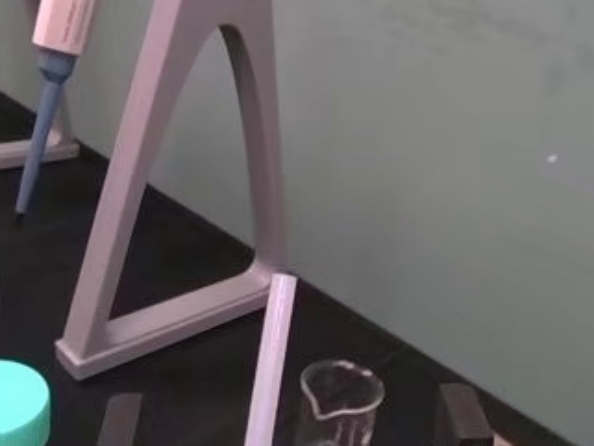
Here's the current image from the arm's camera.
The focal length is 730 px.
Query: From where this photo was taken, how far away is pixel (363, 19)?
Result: ~30.2 inches
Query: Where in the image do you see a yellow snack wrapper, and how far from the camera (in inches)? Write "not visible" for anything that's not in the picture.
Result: not visible
